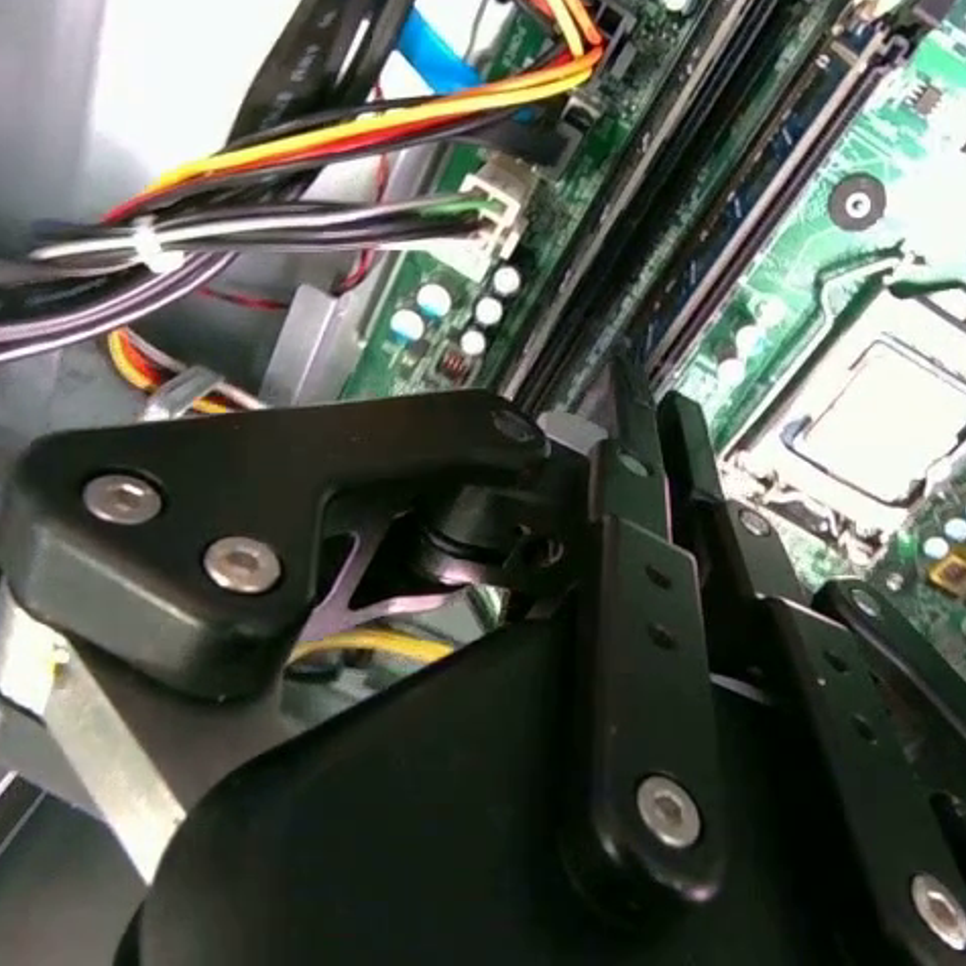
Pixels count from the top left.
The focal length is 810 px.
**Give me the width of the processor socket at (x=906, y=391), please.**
5.6 centimetres

